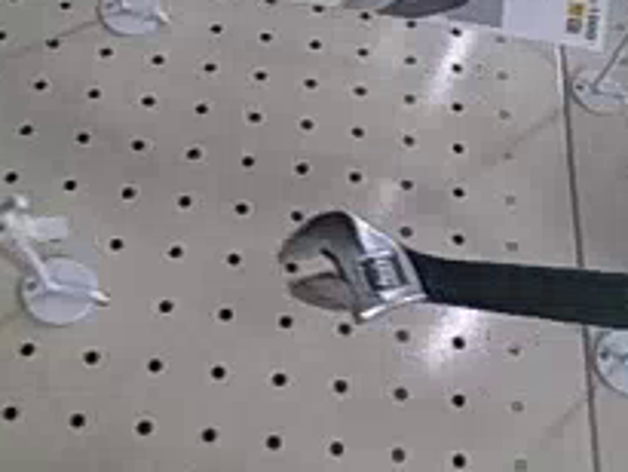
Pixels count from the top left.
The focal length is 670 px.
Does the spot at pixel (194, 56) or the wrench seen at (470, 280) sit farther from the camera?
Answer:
The spot at pixel (194, 56)
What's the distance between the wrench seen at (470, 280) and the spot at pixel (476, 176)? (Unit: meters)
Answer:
0.141 m
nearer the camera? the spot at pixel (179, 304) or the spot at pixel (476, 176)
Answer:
The spot at pixel (179, 304)
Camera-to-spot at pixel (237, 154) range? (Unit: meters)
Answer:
0.358 m
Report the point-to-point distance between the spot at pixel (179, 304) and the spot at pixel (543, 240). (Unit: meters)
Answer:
0.198 m
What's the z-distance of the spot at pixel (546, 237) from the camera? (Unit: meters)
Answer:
0.365 m
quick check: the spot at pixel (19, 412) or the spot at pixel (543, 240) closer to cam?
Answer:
The spot at pixel (19, 412)
